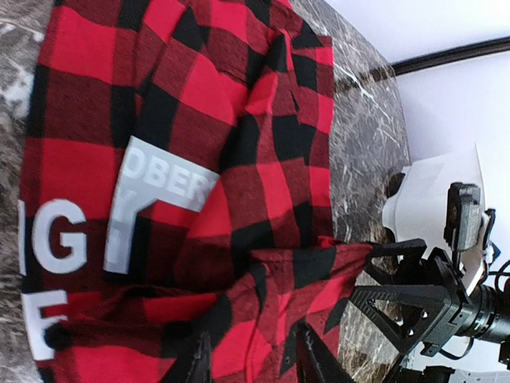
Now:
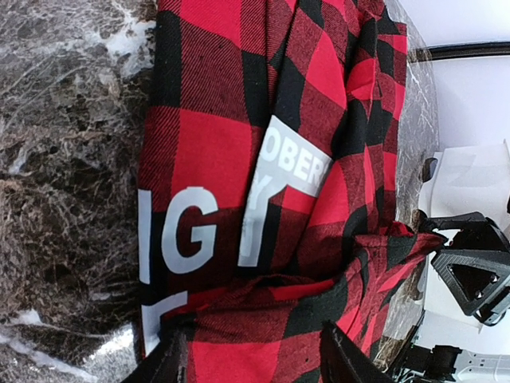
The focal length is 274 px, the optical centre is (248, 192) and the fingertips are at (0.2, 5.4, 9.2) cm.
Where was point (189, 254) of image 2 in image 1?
[61, 257]
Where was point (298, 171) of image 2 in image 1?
[171, 186]
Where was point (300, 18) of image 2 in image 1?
[173, 47]
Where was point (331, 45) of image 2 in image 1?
[213, 67]
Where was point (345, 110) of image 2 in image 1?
[233, 126]
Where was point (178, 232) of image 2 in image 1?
[49, 237]
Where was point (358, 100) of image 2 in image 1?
[251, 115]
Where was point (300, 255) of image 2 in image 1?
[180, 266]
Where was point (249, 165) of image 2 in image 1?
[112, 182]
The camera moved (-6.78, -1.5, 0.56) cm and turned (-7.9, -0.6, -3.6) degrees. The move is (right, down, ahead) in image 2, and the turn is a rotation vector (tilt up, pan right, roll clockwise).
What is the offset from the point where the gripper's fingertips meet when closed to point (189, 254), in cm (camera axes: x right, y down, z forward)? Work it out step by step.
Same point in image 1: (61, 257)
Lens distortion: too large to triangulate
Depth ≈ 10.8 cm
Right of the camera = (x - centre x) · depth / focal length = (189 - 248) · 10.8 / 274 = -2.3 cm
Down from the camera = (y - centre y) · depth / focal length = (254 - 192) · 10.8 / 274 = 2.4 cm
Offset = (right, down, depth) - fingertips = (-2.3, 2.4, 10.8) - (0.2, 5.4, 9.2) = (-2.5, -3.0, 1.6) cm
Between the fingers? no
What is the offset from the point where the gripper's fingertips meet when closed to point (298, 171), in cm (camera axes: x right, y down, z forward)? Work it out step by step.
Same point in image 1: (171, 186)
Lens distortion: small
With the camera's turn undone = (171, 186) rotated by (7.9, 0.6, 3.6) degrees = (175, 143)
Disparity in x = 175 - 298 = -123 px
Pixels from centre = 175 - 248 = -73 px
Depth = (focal length · move right - pixels from centre · move ahead) / disparity = (274 · (-6.78) - (-73) · 0.56) / (-123) = (-1857.72 - (-40.88)) / (-123) = -1816.84 / (-123) = 14.8 cm
Right of the camera = (x - centre x) · depth / focal length = (298 - 248) · 14.8 / 274 = 2.7 cm
Down from the camera = (y - centre y) · depth / focal length = (171 - 192) · 14.8 / 274 = -1.1 cm
Offset = (right, down, depth) - fingertips = (2.7, -1.1, 14.8) - (0.2, 5.4, 9.2) = (2.5, -6.5, 5.6) cm
Between the fingers? no
